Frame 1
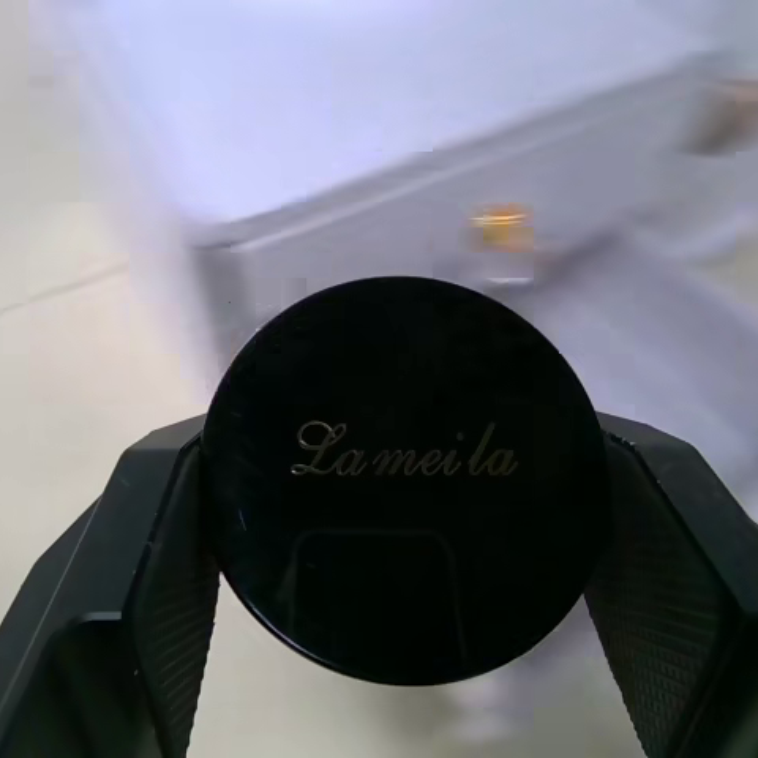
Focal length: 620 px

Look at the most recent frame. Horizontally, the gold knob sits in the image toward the right.
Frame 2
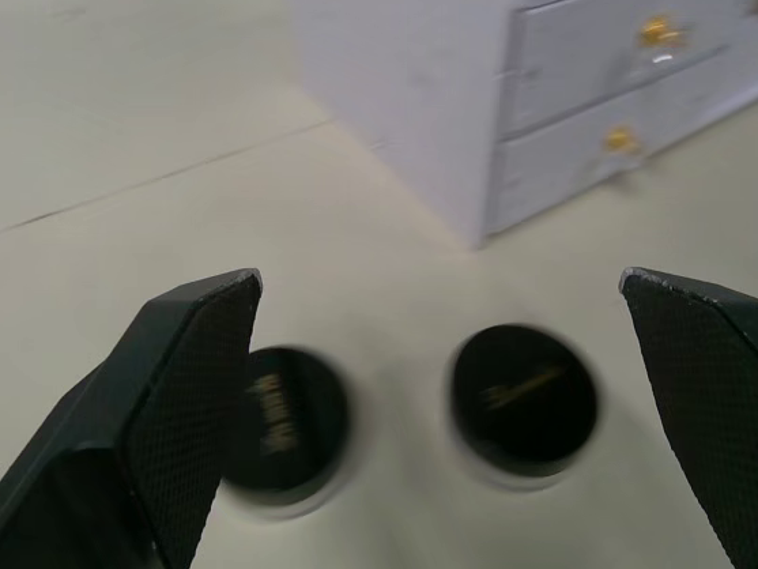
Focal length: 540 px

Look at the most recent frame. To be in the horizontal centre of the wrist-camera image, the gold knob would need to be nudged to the left.
